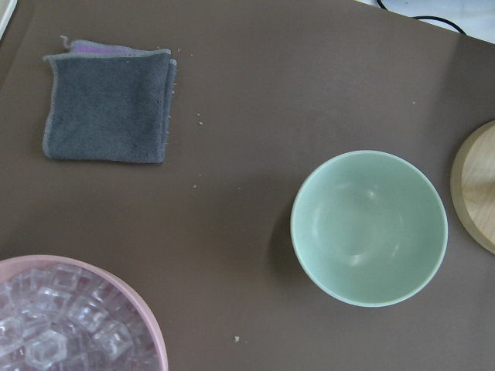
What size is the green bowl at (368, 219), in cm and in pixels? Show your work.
Actual size ≈ 13.4 cm
Edges: (291, 228), (447, 228)
Size in pixels = 447 - 291 = 156 px
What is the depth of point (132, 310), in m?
0.291
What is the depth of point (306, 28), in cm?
39.7
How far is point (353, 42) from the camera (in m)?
0.394
